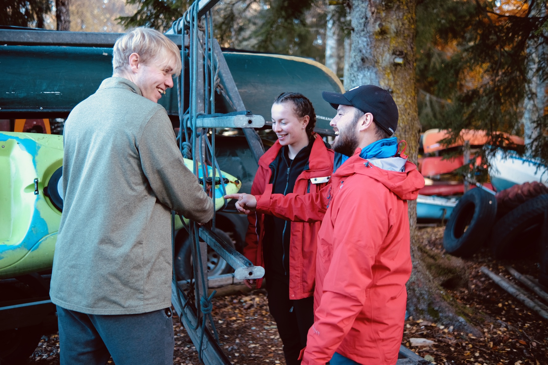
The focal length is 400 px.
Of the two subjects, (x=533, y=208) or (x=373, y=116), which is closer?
(x=373, y=116)

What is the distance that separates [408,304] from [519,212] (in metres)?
2.56

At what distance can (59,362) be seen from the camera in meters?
3.12

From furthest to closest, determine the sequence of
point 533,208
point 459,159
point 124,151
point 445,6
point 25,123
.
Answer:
point 459,159, point 445,6, point 533,208, point 25,123, point 124,151

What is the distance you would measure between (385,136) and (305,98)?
79cm

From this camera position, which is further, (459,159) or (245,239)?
(459,159)

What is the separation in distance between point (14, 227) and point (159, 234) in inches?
63.8

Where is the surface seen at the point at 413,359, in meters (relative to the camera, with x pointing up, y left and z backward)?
(-0.97, -0.76, -2.19)

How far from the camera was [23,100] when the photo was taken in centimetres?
350

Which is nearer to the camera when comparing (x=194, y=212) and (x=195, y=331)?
(x=194, y=212)

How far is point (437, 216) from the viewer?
29.2 feet

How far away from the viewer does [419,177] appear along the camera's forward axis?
1613 mm

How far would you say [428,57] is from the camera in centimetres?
1220

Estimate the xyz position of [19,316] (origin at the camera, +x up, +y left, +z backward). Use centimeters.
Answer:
(-95, 181, -285)

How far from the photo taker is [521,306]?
4152mm

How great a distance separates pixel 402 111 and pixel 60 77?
320cm

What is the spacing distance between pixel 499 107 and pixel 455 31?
6.41 feet

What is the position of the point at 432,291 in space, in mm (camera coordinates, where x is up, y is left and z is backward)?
(-1031, -1500, -3791)

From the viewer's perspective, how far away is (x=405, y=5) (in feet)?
12.4

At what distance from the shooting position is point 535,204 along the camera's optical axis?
5.13 meters

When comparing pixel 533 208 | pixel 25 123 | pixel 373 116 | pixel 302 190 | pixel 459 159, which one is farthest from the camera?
pixel 459 159

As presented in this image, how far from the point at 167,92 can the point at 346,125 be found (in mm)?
2697

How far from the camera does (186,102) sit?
130 inches
